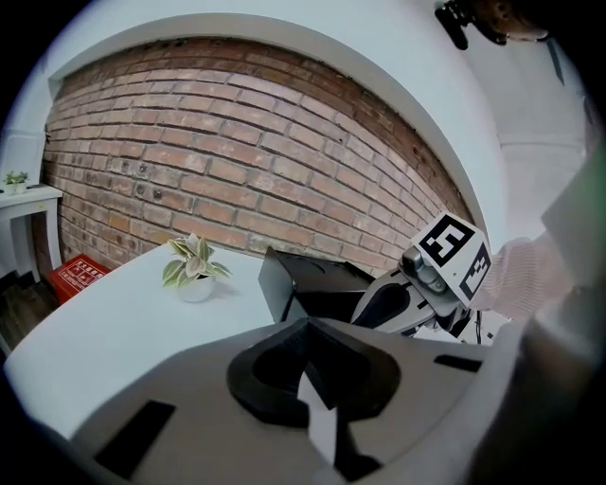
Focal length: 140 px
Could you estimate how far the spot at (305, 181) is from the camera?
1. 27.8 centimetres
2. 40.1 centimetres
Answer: 2
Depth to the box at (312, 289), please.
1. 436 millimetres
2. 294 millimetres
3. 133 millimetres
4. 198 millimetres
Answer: 4
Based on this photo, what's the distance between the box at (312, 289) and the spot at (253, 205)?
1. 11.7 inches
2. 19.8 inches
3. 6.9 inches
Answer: 1
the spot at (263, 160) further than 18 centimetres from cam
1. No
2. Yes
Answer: 2
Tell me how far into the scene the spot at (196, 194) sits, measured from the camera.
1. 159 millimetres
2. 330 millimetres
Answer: 2
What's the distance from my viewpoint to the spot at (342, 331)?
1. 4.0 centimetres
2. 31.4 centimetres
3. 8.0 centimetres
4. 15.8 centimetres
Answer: 3
